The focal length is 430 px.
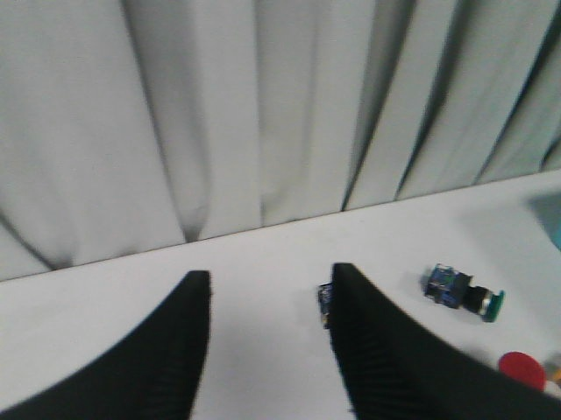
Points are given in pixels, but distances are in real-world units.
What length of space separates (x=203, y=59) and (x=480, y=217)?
480mm

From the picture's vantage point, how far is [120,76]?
0.368 metres

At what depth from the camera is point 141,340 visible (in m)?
0.079

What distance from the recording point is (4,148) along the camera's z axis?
0.400m

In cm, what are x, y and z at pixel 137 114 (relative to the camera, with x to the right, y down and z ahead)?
(-13.2, -7.1, 39.8)

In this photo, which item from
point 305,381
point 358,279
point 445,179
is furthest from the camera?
point 445,179

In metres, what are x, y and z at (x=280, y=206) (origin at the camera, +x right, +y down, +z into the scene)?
(0.000, 0.020, 0.548)

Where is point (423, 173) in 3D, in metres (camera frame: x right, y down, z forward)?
(0.187, -0.022, 0.565)

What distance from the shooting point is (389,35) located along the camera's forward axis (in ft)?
1.395

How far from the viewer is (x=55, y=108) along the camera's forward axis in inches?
14.76

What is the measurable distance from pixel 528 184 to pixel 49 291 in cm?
69.7

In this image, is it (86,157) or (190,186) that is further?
(190,186)

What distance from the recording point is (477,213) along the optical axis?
650 mm

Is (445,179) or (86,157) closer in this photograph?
(86,157)

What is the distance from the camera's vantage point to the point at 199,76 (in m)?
0.384

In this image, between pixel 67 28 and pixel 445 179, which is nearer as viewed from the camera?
pixel 67 28

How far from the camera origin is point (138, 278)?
0.536 metres

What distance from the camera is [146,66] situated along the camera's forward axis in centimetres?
38.7

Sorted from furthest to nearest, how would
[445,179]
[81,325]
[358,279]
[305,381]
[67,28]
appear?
[445,179], [81,325], [305,381], [67,28], [358,279]

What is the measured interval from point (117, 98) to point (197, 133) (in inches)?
3.32

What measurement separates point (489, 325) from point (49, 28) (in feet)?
1.748

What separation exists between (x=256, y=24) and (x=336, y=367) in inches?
14.01

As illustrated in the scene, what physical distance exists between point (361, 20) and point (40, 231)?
0.403 meters
